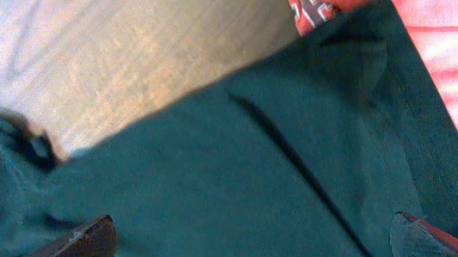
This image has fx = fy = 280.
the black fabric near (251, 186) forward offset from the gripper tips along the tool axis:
4.8 inches
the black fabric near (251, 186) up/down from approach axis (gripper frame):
down 2.6 inches
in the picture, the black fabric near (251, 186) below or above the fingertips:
above
